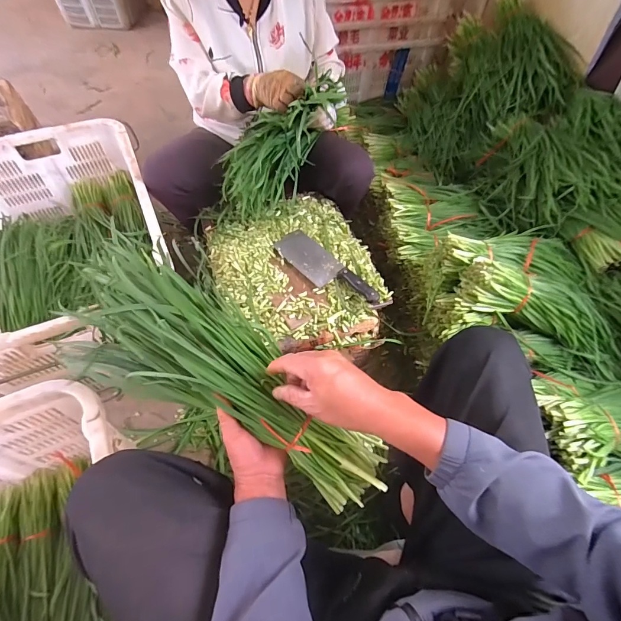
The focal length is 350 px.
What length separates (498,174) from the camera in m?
1.053

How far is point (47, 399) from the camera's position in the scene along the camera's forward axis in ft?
1.933

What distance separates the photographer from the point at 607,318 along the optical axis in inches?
32.32

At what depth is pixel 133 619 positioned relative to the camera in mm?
363

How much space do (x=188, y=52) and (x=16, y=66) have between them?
77.21 inches

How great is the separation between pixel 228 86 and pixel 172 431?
2.734ft

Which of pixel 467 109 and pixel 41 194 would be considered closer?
pixel 41 194

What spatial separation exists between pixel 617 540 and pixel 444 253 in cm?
59.1

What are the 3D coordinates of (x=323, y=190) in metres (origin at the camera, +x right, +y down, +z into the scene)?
(0.035, -0.336, 0.989)

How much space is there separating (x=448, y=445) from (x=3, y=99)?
5.661 ft

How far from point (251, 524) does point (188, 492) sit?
0.289 feet

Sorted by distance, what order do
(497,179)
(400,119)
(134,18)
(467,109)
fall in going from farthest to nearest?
(134,18), (400,119), (467,109), (497,179)

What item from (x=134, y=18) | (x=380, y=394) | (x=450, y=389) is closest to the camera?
(x=380, y=394)

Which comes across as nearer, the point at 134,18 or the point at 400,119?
the point at 400,119

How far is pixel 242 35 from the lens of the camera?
0.847 meters

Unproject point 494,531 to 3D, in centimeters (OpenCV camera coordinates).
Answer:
(18.2, 21.9, 35.2)

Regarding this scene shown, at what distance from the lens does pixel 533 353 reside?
76.0cm

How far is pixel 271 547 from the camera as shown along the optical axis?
404 mm

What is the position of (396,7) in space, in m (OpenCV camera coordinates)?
(0.301, -1.059, 1.241)

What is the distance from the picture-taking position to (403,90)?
1.493 metres

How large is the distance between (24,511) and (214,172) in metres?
0.872

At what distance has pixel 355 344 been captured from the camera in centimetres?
77.6

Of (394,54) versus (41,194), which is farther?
(394,54)
